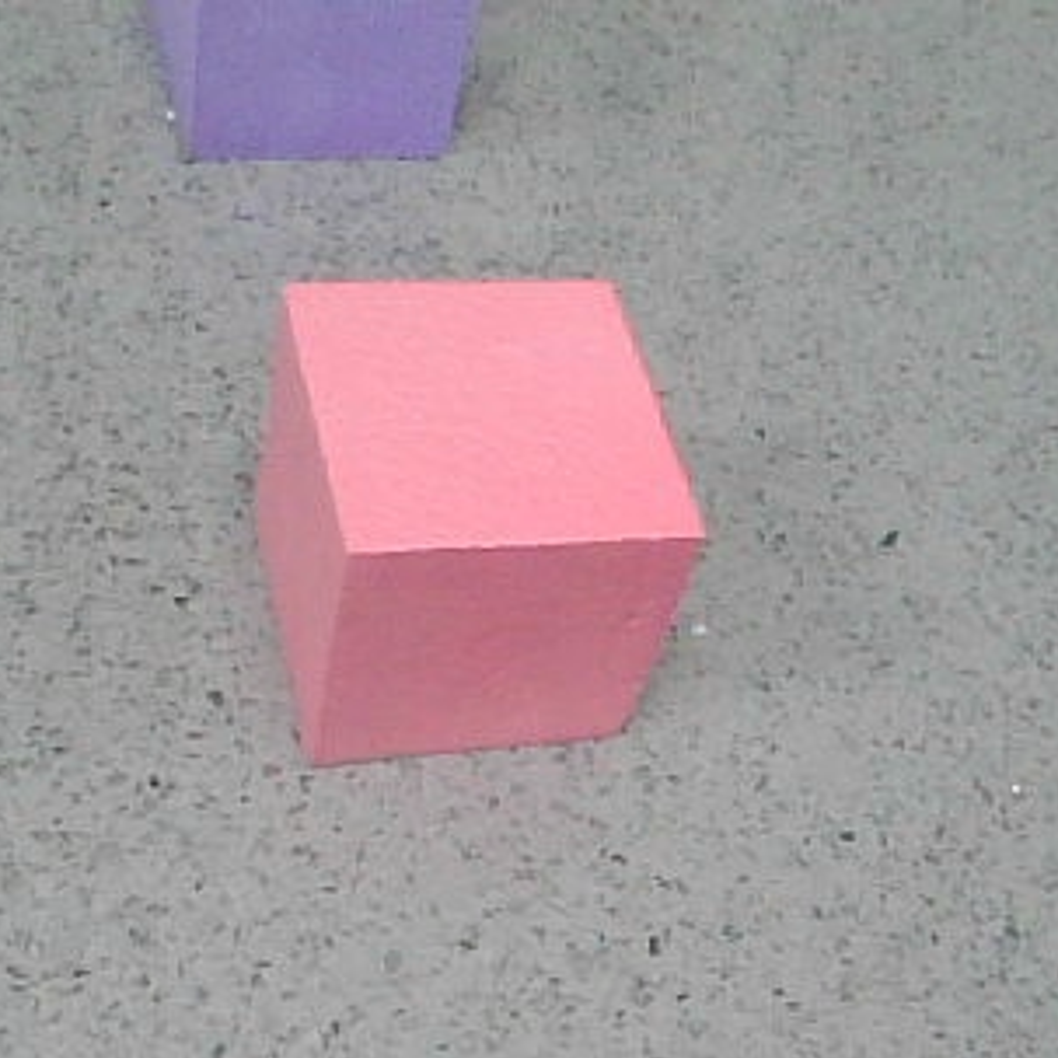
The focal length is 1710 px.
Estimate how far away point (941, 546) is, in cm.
36.4
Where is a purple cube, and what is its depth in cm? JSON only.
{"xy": [277, 78], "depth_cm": 37.3}
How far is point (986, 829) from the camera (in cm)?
32.4
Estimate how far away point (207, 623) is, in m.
0.31
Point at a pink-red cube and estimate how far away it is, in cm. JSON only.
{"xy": [480, 522], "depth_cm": 26.6}
